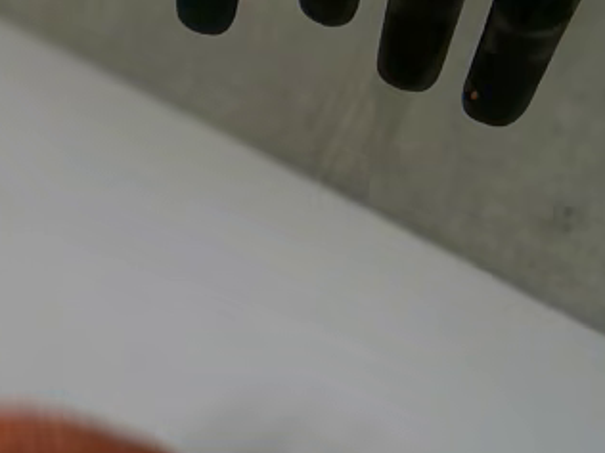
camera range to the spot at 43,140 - 60.0 centimetres
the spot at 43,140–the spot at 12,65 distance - 19.2 centimetres
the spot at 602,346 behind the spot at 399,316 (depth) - 9.7 centimetres
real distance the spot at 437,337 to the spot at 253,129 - 32.5 centimetres
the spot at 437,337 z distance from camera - 54.3 centimetres
